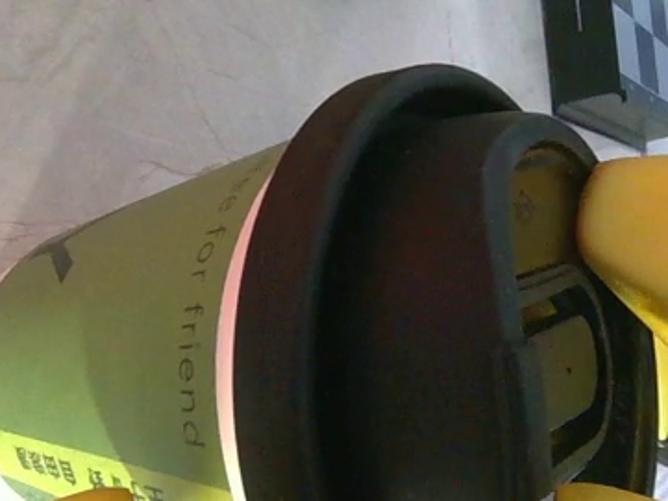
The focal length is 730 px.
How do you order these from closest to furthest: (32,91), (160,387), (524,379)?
(524,379), (160,387), (32,91)

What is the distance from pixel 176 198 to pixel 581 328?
6.6cm

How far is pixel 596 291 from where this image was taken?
0.381ft

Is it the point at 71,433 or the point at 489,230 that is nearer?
the point at 489,230

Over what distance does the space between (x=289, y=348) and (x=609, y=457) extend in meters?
0.072

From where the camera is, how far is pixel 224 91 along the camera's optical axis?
0.719 ft

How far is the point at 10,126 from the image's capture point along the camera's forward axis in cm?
16.6

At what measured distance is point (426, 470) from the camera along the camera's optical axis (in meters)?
0.075

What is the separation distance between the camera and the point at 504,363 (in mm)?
71

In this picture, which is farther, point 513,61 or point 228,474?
point 513,61

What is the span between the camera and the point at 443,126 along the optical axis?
9.2 cm

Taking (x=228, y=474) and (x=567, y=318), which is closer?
(x=228, y=474)

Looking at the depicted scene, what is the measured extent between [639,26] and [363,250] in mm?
417

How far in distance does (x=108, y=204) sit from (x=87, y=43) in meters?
0.041

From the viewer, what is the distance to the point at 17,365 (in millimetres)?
127

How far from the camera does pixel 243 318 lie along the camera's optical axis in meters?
0.081

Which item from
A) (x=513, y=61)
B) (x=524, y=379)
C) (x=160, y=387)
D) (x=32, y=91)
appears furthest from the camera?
(x=513, y=61)

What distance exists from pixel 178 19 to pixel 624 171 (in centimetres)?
14.3

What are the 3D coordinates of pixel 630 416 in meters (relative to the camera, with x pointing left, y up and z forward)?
(-0.050, -0.028, 0.122)

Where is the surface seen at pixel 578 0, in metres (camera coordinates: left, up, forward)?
(-0.141, 0.144, 0.418)

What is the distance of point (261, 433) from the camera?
0.077 meters

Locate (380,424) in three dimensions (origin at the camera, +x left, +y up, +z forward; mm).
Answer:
(-5, -19, 79)
